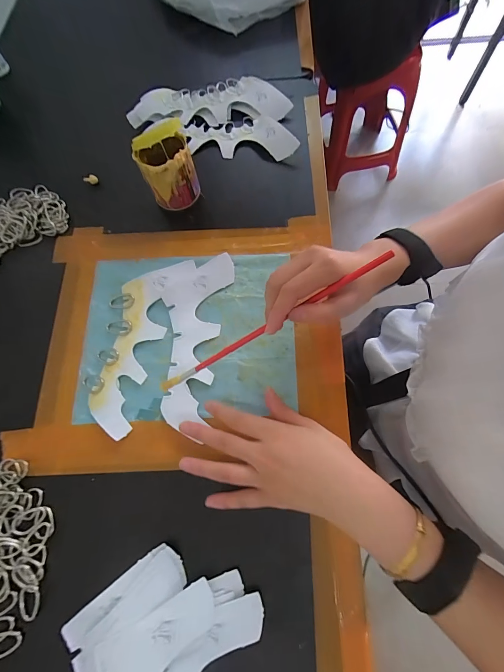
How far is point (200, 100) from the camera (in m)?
0.484
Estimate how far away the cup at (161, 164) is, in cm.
41.1
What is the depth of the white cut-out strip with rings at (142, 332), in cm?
37.6
